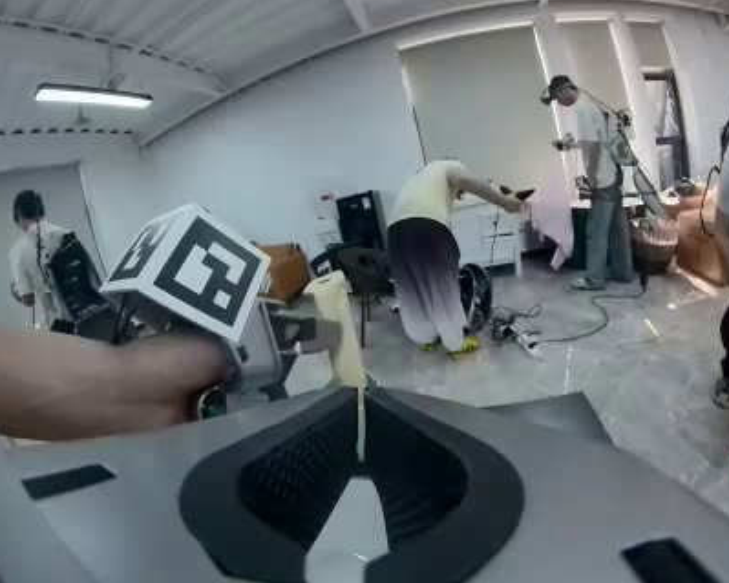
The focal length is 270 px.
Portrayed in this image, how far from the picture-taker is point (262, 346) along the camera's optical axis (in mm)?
173

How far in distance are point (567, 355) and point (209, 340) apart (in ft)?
5.575

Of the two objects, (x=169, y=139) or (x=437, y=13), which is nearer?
(x=437, y=13)

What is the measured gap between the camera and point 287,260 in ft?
9.707

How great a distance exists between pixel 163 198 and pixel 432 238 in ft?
13.078

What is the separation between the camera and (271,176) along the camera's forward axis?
2.909 m

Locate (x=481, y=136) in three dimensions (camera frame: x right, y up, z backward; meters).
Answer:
(1.215, 1.573, -2.420)

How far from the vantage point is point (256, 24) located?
1702 mm

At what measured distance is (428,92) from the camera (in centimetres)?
235.3

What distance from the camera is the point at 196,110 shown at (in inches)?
103.21

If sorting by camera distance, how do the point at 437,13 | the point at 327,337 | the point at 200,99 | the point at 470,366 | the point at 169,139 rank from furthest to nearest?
the point at 169,139, the point at 200,99, the point at 437,13, the point at 470,366, the point at 327,337

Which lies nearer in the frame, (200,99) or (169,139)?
(200,99)

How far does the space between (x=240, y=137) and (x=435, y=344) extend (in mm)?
3071

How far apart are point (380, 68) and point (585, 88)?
2.216 m

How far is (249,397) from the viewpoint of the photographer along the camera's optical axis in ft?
0.589

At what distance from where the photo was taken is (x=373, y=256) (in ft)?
6.956

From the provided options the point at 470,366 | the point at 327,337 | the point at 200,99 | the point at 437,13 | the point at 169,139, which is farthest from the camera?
the point at 169,139

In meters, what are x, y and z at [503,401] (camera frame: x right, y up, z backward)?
(0.653, -0.537, -1.215)

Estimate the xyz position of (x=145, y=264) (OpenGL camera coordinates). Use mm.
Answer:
(-116, 11, -124)

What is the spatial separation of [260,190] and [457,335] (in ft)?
8.905

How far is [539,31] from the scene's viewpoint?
1781mm

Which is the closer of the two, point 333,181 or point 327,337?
point 327,337

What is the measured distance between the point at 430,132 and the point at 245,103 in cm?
217.3
